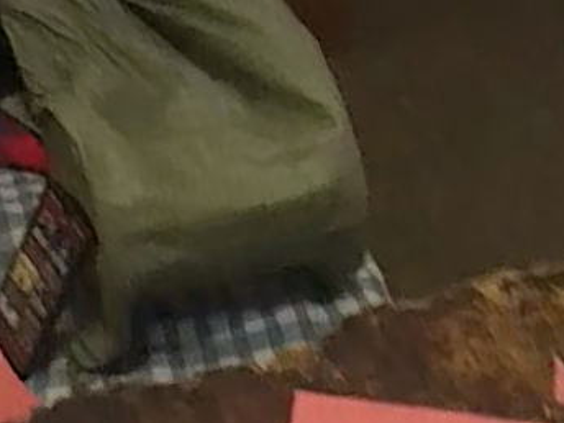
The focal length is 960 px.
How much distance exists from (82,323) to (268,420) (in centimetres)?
30.6

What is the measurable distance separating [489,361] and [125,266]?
30.8 centimetres

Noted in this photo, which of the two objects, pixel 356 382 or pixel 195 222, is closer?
pixel 356 382

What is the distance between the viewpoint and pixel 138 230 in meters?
0.741

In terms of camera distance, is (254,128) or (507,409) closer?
(507,409)

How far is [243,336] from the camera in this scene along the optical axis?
85.2cm

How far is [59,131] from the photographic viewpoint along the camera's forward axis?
80.3cm

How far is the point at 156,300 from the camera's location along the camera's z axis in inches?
31.83

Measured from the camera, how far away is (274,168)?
0.801 m

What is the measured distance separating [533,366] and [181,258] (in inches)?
11.67

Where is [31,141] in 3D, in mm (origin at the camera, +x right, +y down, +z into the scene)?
(-266, -74, 1008)

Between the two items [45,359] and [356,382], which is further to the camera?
[45,359]

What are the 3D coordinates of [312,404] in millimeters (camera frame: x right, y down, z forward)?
(18, 115, 569)

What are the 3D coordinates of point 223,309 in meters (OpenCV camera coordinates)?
(-0.052, 0.087, 0.853)

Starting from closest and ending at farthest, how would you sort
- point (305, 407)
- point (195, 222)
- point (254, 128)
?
point (305, 407)
point (195, 222)
point (254, 128)

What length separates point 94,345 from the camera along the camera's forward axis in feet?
2.726

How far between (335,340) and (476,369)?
0.088m

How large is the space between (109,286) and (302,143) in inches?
7.98

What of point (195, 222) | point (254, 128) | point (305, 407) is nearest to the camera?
point (305, 407)

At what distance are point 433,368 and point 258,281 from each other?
0.280m

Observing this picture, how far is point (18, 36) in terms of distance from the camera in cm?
99.5

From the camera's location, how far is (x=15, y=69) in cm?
100.3

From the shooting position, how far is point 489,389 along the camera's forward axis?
58.9 cm
